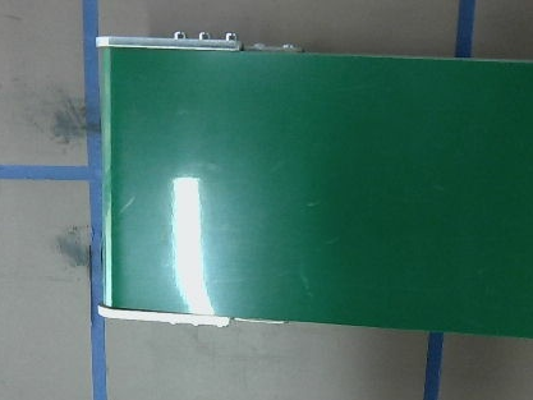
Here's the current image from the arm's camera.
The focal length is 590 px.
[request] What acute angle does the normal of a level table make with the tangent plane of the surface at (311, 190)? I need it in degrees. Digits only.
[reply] 89
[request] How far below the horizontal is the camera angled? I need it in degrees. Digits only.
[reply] 81
